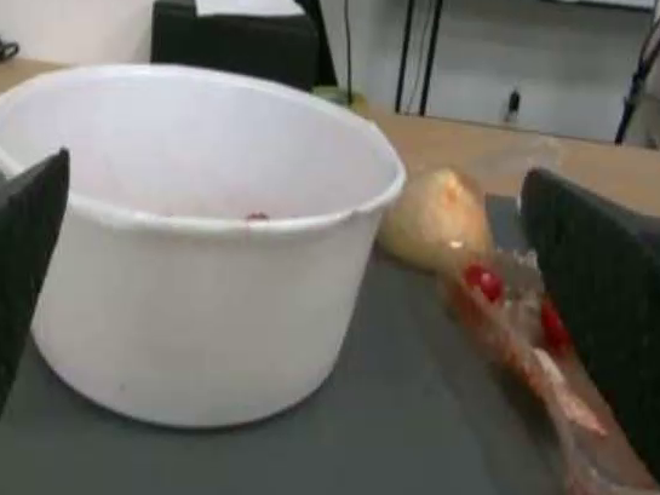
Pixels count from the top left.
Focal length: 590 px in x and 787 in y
Checking the spot at (x=314, y=185) against the bowl at (x=200, y=235), the farther from the camera turns out to be the spot at (x=314, y=185).
Relative to the camera, the spot at (x=497, y=351) sits at a depth of 35.7 centimeters.
The depth of the spot at (x=275, y=178) is 39.9 centimeters.
The direct distance between the spot at (x=314, y=185) and the spot at (x=275, y=178) works out to 3.2 centimeters.
In this image, the depth of the spot at (x=417, y=432) is roughly 30.2 centimeters.
